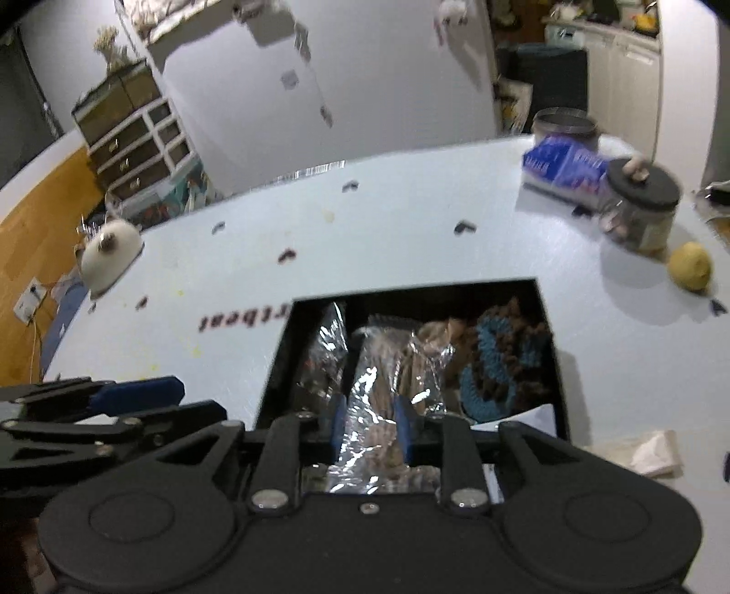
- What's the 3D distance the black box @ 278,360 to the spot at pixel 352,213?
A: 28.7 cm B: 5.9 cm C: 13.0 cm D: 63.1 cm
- A
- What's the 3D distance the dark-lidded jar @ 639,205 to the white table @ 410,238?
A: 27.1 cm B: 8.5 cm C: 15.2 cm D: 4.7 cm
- A
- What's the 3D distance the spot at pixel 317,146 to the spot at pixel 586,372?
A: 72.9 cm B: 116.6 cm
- B
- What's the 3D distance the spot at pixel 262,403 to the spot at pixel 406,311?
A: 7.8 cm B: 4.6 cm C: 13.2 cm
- C
